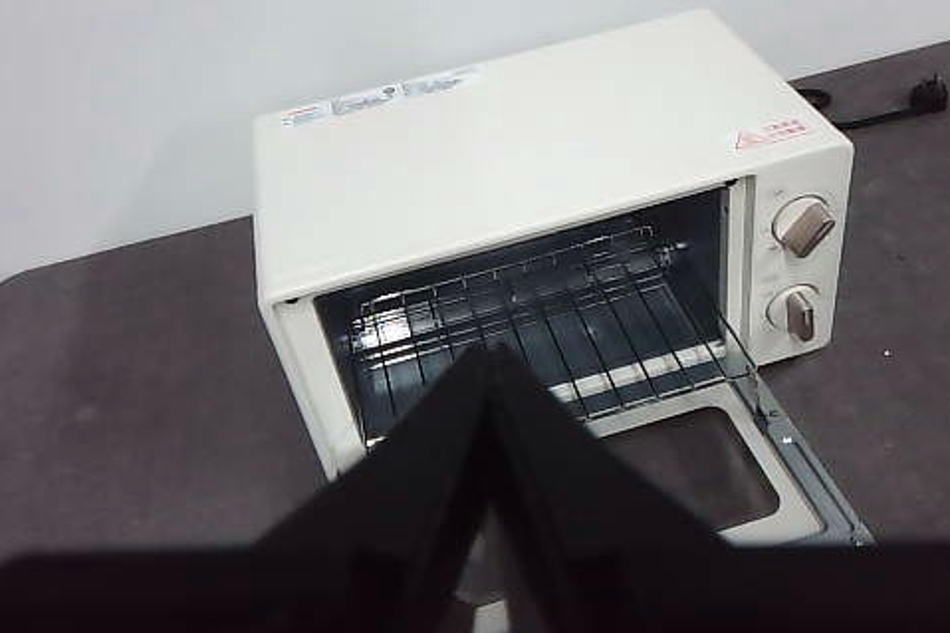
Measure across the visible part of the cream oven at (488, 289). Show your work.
Real size ≈ 37.1 cm
Opposite edges: (260, 299), (837, 275)
Apparent size = sqrt((837 - 260)^2 + (299 - 275)^2) = 577 px
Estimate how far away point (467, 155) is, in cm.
58.2
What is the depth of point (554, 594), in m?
0.078
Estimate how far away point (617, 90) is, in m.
0.620
